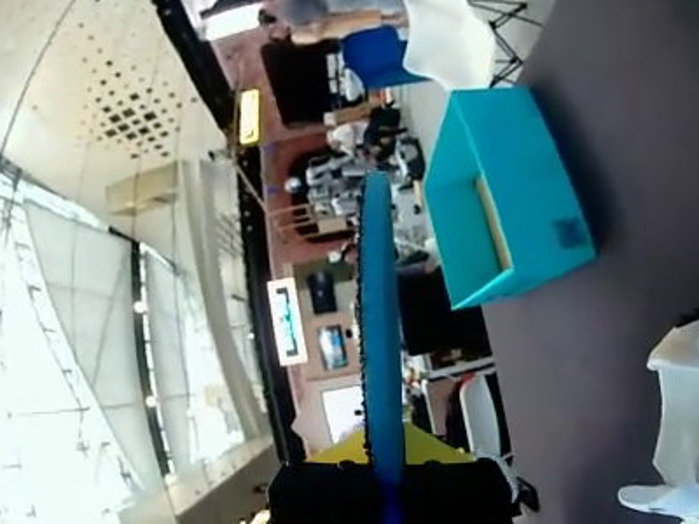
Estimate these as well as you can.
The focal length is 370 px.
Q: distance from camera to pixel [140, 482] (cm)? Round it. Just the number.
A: 421
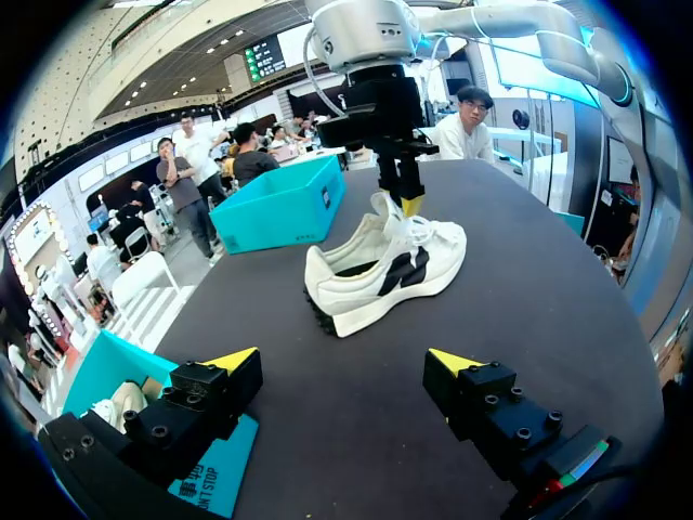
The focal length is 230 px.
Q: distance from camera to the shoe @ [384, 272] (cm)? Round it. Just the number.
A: 29
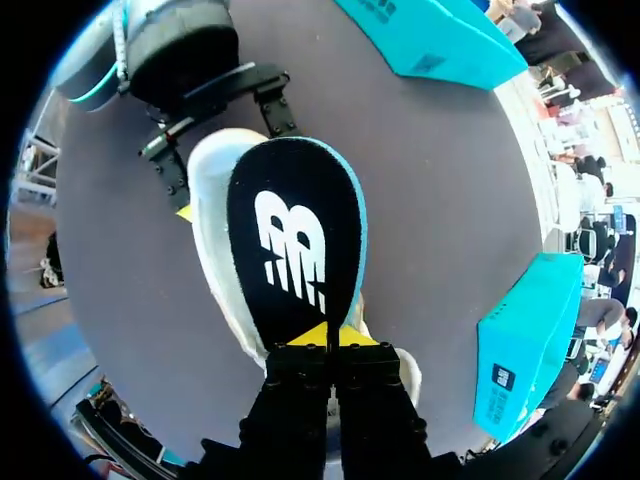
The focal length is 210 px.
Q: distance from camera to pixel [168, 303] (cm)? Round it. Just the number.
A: 18
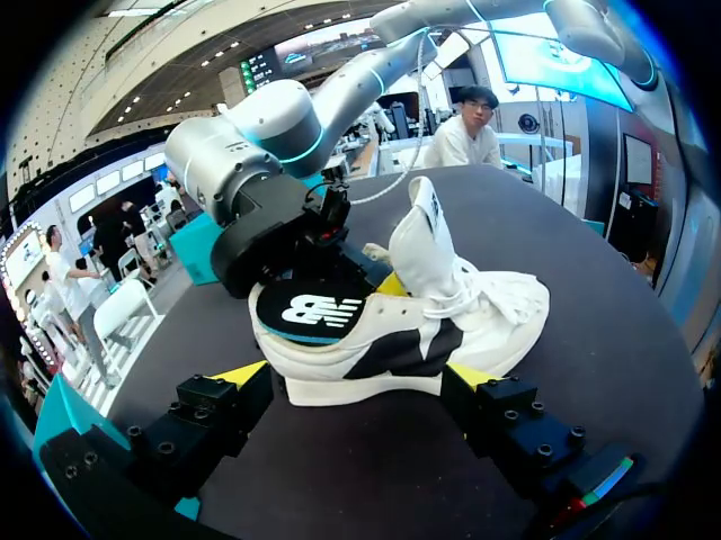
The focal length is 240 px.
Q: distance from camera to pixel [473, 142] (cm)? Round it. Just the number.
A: 102
